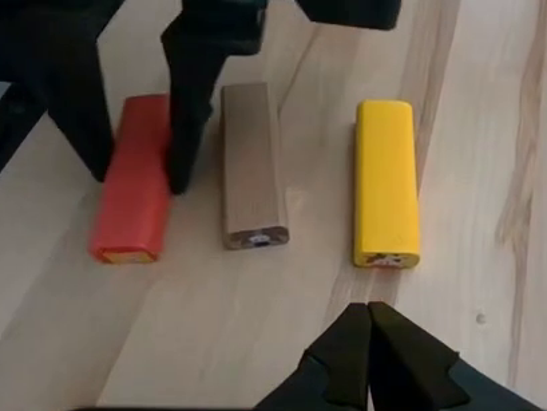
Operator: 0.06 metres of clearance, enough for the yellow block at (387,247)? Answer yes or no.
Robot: Yes.
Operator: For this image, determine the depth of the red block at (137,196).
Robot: 0.169 metres from the camera.
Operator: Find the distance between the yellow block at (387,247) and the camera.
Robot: Around 0.160 metres.
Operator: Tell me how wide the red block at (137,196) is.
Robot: The red block at (137,196): about 0.024 metres.
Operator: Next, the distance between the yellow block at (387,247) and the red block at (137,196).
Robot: My estimate is 0.099 metres.
